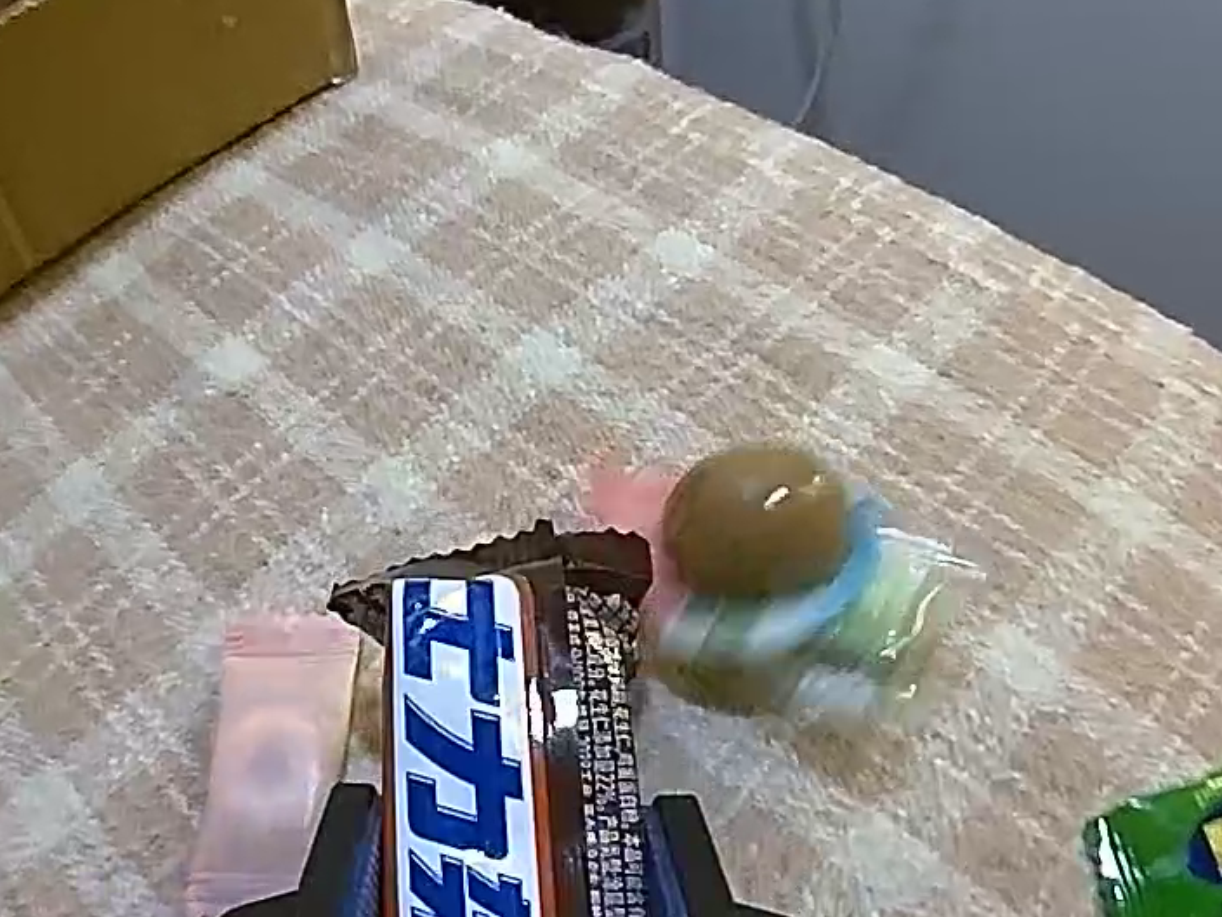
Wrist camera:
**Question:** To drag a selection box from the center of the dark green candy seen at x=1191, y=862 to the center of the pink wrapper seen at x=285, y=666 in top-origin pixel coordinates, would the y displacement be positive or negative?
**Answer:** negative

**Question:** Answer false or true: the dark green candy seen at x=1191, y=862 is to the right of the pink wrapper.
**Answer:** true

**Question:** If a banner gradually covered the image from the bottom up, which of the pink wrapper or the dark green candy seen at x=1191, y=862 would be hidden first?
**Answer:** the dark green candy

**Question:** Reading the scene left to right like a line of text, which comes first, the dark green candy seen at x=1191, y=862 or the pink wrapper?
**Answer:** the pink wrapper

